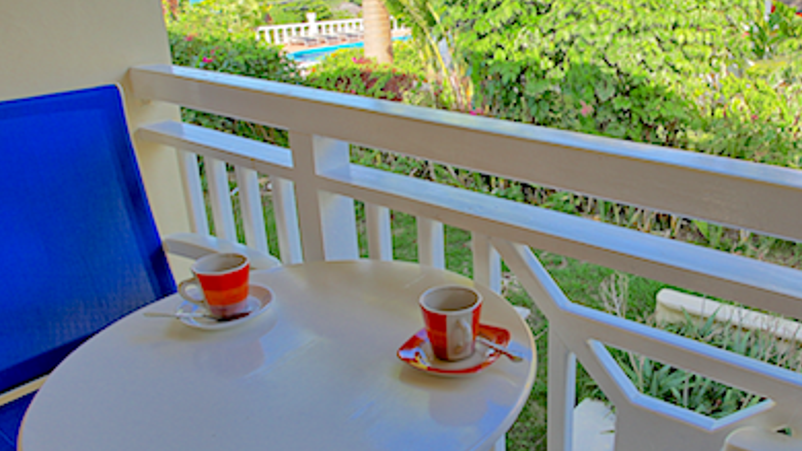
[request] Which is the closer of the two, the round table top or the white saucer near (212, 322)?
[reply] The round table top.
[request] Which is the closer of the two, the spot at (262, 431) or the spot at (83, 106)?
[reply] The spot at (262, 431).
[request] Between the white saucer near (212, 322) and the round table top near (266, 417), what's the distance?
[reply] 0.24 m.
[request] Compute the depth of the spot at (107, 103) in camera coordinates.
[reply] 1.59 m.
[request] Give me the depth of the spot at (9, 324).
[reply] 1.47 m.
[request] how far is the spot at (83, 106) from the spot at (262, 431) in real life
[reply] 0.91 m.
